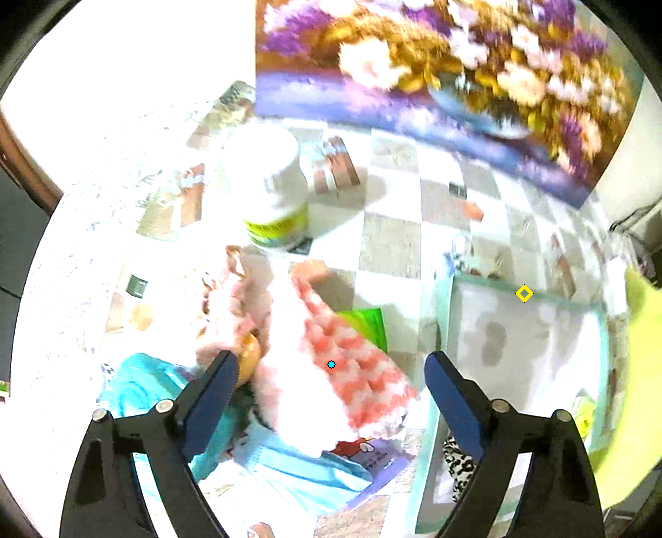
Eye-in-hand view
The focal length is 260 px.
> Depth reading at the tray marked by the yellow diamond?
Approximately 20.3cm.
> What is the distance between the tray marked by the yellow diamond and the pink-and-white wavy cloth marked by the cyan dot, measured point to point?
Approximately 20.8cm.
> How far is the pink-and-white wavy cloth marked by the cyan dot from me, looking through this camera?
Approximately 14.8cm.
